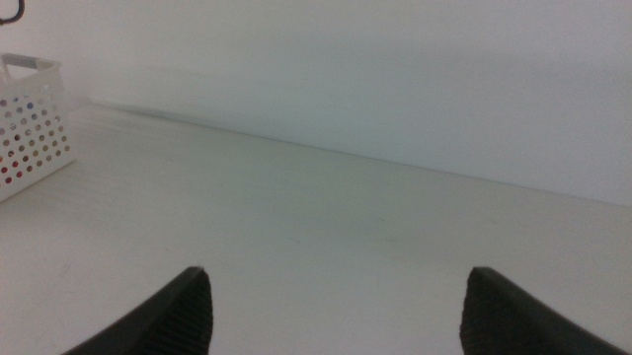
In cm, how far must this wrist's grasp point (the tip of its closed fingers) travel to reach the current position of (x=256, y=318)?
32.7

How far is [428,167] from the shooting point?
641 mm

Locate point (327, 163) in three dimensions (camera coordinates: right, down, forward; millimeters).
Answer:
(17, -20, 656)

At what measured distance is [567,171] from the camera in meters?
0.56

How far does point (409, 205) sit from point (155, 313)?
1.637ft

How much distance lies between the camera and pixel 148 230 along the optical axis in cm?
53.6

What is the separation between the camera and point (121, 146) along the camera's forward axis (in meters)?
0.71

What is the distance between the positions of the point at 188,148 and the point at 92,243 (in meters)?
0.23

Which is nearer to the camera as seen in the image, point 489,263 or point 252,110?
point 489,263

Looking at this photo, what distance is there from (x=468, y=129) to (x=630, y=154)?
183 mm

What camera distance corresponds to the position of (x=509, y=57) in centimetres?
52.8

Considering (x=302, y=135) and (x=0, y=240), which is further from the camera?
(x=302, y=135)

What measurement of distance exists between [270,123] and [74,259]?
342 mm

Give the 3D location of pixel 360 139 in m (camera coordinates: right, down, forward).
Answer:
(0.067, -0.056, 0.662)

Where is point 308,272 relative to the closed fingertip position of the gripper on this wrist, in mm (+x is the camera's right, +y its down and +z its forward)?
(-14, 69, 352)

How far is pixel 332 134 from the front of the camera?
0.68 m

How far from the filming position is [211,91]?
73.0 cm

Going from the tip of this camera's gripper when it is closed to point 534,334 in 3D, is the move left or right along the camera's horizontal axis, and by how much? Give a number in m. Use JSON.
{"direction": "right", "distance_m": 0.035}

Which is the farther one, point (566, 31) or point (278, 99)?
point (278, 99)

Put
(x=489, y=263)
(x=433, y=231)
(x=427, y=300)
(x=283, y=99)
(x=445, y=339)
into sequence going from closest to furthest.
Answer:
(x=445, y=339), (x=427, y=300), (x=489, y=263), (x=433, y=231), (x=283, y=99)

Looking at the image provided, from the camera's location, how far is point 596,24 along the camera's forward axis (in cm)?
47.7

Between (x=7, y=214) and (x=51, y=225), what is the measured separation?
71mm

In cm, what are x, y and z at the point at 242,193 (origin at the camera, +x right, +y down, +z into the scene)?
(-9.8, 2.2, 59.3)

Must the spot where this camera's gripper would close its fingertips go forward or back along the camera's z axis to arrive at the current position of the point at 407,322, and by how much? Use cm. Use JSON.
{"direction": "forward", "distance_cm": 29.6}

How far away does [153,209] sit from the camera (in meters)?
0.57

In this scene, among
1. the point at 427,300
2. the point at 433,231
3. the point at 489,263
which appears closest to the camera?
the point at 427,300
